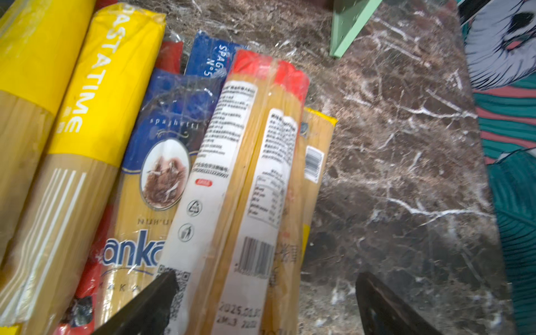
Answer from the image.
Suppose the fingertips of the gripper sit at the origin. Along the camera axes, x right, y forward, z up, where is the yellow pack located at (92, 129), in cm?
-12.7, 4.4, 8.1
